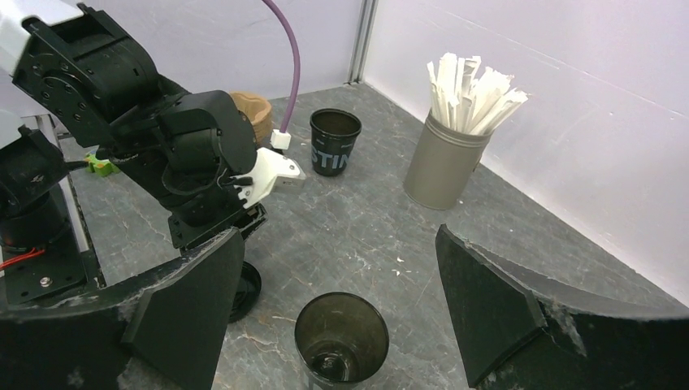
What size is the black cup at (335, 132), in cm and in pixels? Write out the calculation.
Real span ≈ 11.8 cm
Opposite edges: (335, 109), (335, 175)
Apparent span = 175 - 109 = 66 px
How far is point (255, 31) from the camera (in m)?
0.77
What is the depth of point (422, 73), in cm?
85.6
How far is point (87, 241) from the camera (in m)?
0.46
